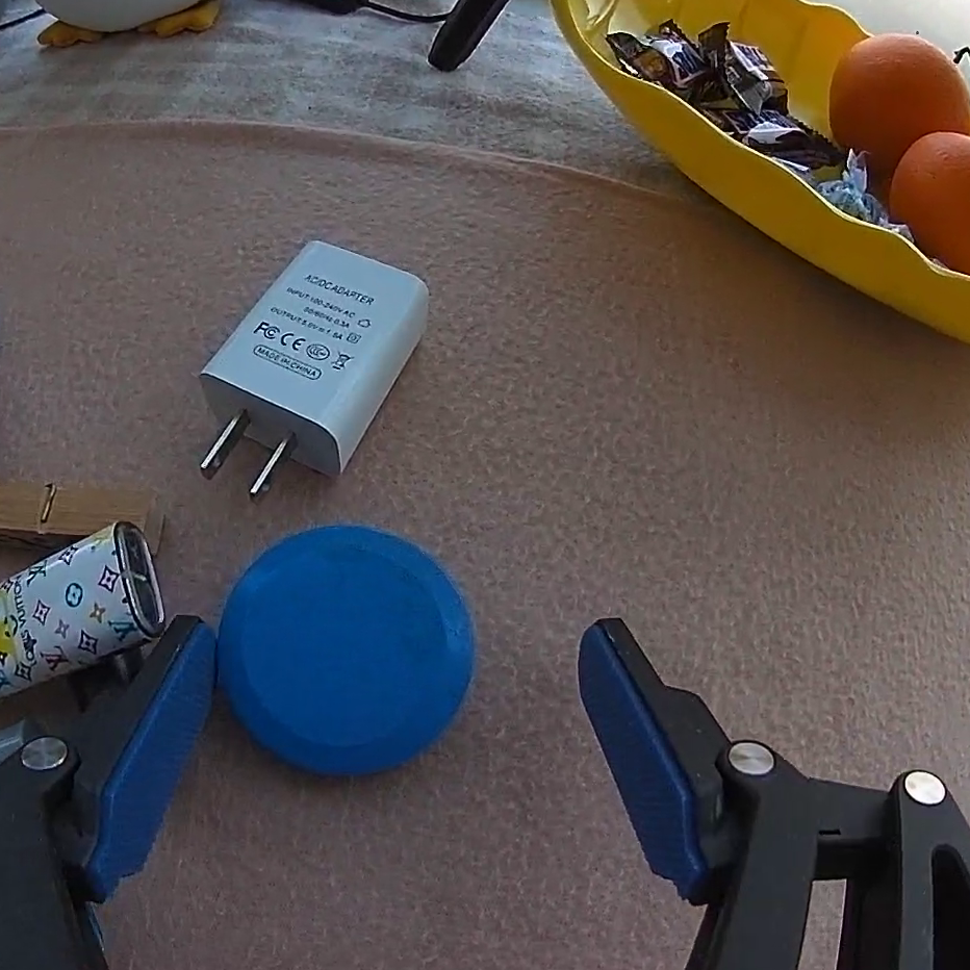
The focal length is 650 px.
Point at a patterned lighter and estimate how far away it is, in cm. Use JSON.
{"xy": [88, 602], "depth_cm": 10.2}
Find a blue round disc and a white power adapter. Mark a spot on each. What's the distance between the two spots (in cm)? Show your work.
Blue round disc: at (342, 635), depth ≈ 11.5 cm
White power adapter: at (302, 377), depth ≈ 13.3 cm
Gap in the image plane ≈ 5.0 cm
Depth gap = 13.3 − 11.5 = 1.8 cm
Distance = √(gap in the image plane² + depth gap²) = √(5.0² + 1.8²) = 5.3 cm
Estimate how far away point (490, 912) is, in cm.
10.6
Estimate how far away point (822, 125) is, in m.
0.226
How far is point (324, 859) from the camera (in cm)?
11.0
